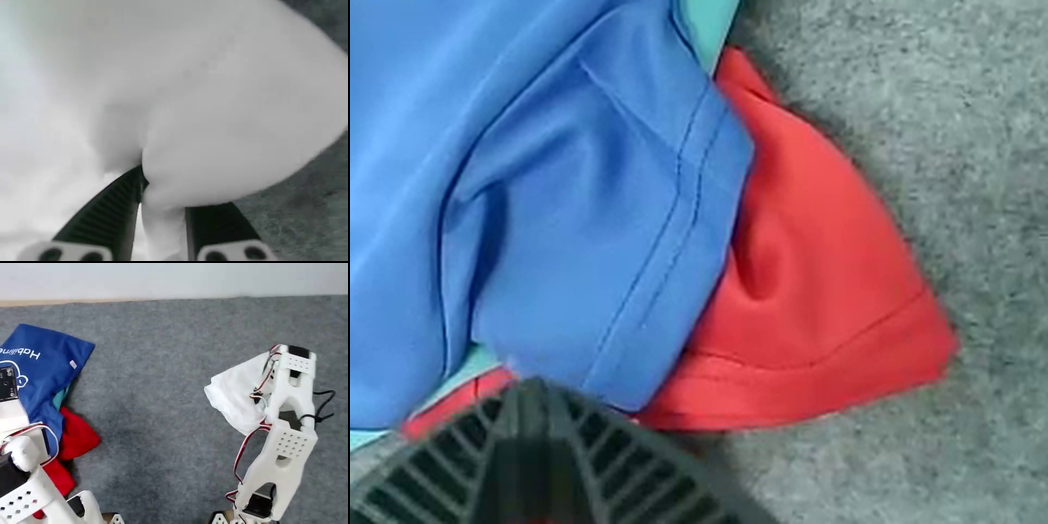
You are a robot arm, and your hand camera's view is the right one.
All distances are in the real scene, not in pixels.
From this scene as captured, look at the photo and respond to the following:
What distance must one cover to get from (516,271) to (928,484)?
12.6 cm

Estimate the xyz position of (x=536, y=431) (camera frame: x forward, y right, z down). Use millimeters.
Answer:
(120, -20, 21)

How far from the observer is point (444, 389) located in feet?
0.789

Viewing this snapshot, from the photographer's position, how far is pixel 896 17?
291 millimetres

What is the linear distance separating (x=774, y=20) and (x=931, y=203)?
72 millimetres

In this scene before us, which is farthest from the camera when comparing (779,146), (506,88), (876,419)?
(876,419)

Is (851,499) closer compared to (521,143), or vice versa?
(521,143)

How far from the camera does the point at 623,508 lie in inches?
4.10

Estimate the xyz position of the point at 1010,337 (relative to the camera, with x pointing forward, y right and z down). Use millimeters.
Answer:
(275, 85, 21)

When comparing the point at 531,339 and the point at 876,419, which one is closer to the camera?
the point at 531,339

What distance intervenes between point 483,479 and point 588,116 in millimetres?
139

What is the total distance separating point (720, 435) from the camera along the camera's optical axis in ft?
0.900

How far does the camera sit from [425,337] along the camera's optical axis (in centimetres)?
23.1

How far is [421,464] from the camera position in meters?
0.110

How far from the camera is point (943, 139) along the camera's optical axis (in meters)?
0.284

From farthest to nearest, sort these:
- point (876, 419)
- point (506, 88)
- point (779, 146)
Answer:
point (876, 419)
point (779, 146)
point (506, 88)

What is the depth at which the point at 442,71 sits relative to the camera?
0.796 feet

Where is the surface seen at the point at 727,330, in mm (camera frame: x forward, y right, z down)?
(243, 7, 17)

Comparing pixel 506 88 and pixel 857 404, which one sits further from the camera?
pixel 857 404

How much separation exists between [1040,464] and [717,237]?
0.112 m

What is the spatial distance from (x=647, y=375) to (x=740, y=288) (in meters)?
0.032

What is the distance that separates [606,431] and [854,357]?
0.142 m

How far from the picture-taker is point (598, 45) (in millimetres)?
233
